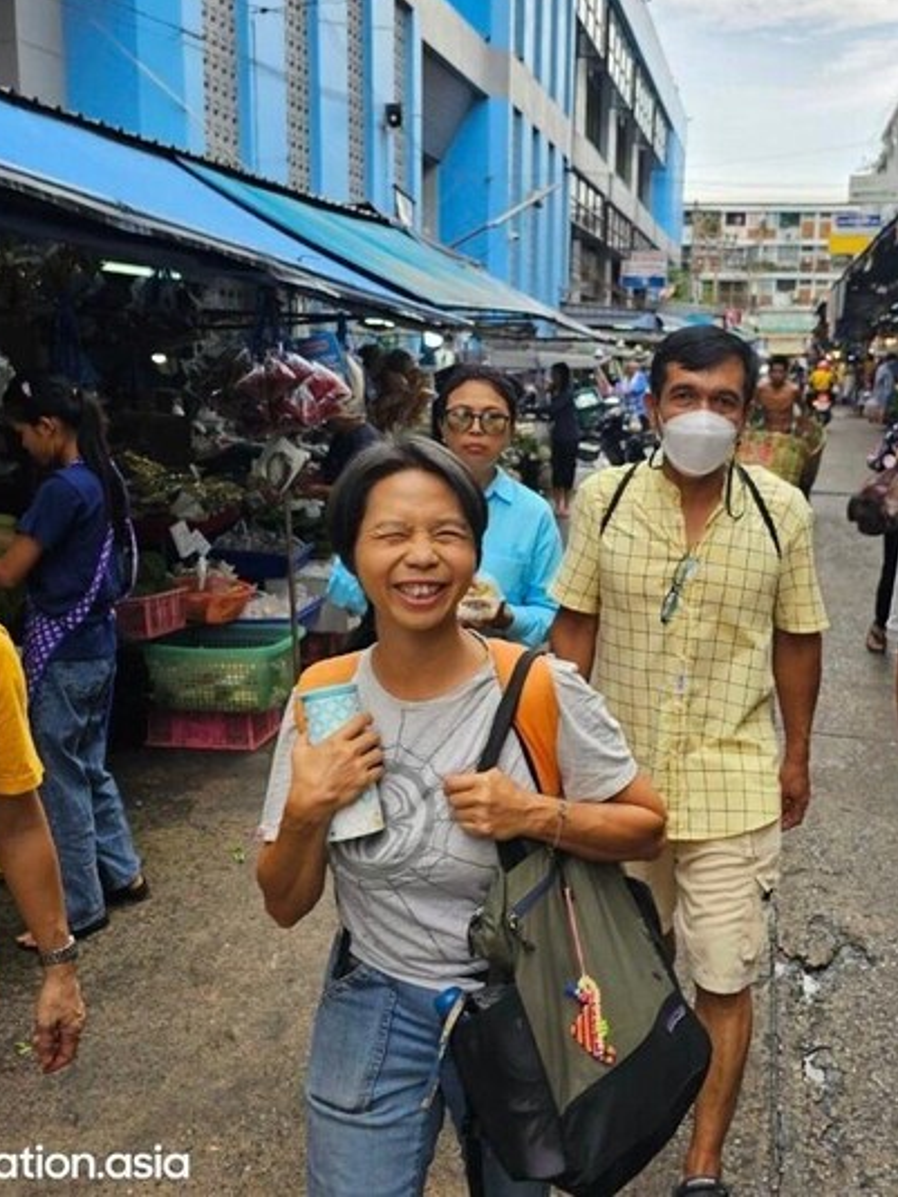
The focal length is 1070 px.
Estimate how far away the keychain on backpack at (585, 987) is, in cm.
165.6
